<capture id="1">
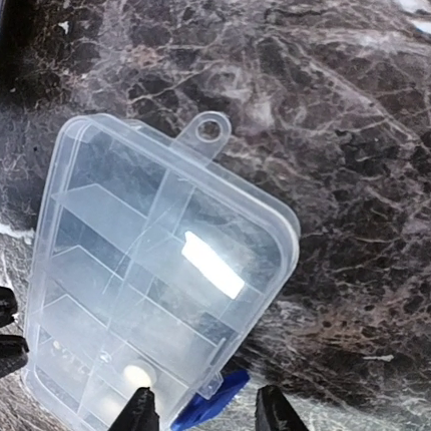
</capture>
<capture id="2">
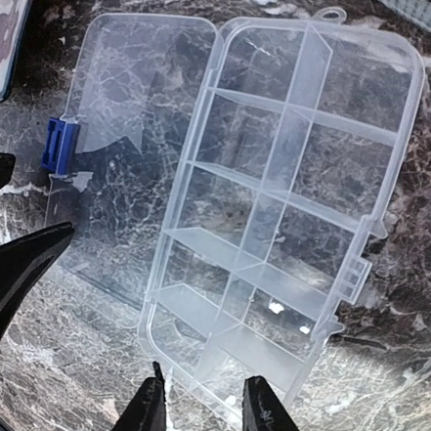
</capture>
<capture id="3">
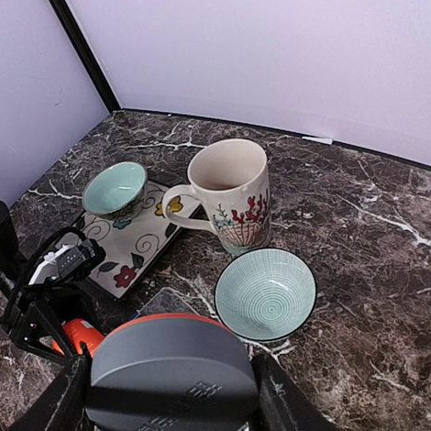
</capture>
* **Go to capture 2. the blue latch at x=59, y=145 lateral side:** left
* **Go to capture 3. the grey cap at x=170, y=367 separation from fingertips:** 2.8 centimetres
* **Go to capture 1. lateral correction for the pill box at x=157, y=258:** left
